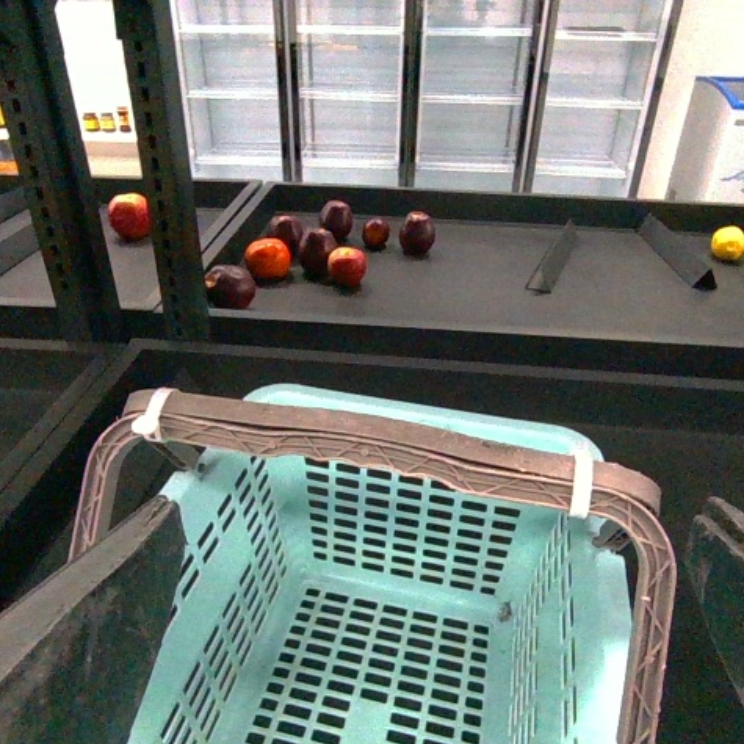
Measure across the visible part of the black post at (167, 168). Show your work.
Actual size ≈ 5.6 cm
Opposite edges: (142, 172), (189, 166)
Apparent size = sqrt((189 - 142)^2 + (172 - 166)^2) = 47 px
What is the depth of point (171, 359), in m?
0.840
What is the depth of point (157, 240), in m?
0.782
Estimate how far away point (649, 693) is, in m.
0.269
